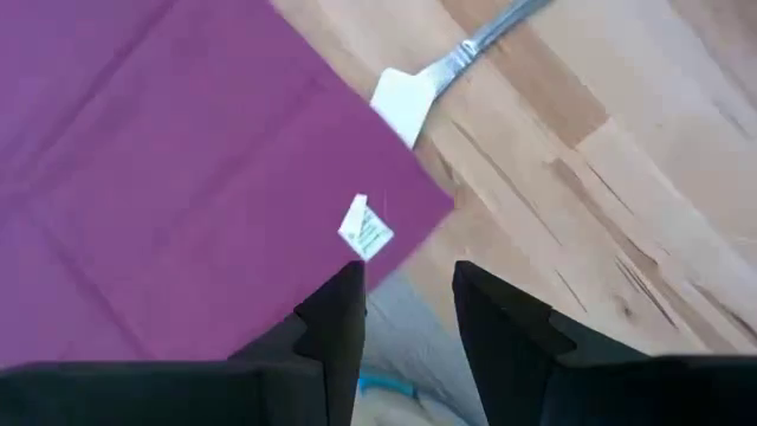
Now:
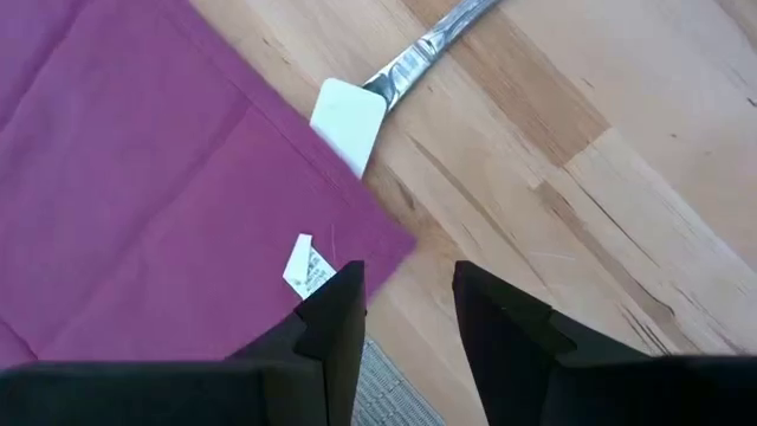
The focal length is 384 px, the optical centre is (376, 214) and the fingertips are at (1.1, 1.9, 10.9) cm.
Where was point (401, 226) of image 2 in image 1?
[442, 191]
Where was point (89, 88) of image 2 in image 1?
[176, 66]
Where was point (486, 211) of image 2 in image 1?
[511, 181]
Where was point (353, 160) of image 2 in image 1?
[404, 135]
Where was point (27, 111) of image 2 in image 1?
[118, 82]
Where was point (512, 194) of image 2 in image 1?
[532, 168]
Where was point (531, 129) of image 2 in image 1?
[549, 117]
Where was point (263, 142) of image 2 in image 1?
[328, 118]
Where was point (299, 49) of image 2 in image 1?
[361, 44]
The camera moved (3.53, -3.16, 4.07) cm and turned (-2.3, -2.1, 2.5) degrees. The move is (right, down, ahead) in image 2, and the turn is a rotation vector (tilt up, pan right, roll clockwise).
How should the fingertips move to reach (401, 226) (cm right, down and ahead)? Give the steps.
Match in image 1: (442, 191)
Lens distortion: small
Without the rotation = (442, 191) rotated by (2.3, 2.1, -2.5) degrees = (455, 172)
Shift in x = 455 − 401 = 54 px
Pixels from centre = 455 − 376 = 79 px
Depth = (focal length × move right − pixels from centre × move ahead) ÷ shift = (384 × 3.53 − 79 × 4.07) ÷ 54 = (1355.52 − 321.53) ÷ 54 = 1033.99 ÷ 54 = 19.1 cm
Right of the camera = (x − centre x) × depth ÷ focal length = (401 − 376) × 19.1 ÷ 384 = 1.2 cm
Down from the camera = (y − centre y) × depth ÷ focal length = (226 − 214) × 19.1 ÷ 384 = 0.6 cm
From the fingertips = (right, down, depth) − fingertips = (1.2, 0.6, 19.1) − (1.1, 1.9, 10.9) = (0.1, -1.3, 8.2) cm
Between the fingers? no
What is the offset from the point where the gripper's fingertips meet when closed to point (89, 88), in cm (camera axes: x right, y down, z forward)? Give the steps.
Match in image 1: (176, 66)
Lens distortion: small
Without the rotation = (176, 66) rotated by (2.3, 2.1, -2.5) degrees = (184, 60)
Shift in x = 184 − 89 = 95 px
Pixels from centre = 184 − 376 = -192 px
Depth = (focal length × move right − pixels from centre × move ahead) ÷ shift = (384 × 3.53 − (-192) × 4.07) ÷ 95 = (1355.52 − (-781.44)) ÷ 95 = 2136.96 ÷ 95 = 22.5 cm
Right of the camera ≈ -17.1 cm
Down from the camera ≈ -7.5 cm
From the fingertips = (right, down, depth) − fingertips = (-17.1, -7.5, 22.5) − (1.1, 1.9, 10.9) = (-18.2, -9.4, 11.6) cm
Between the fingers? no
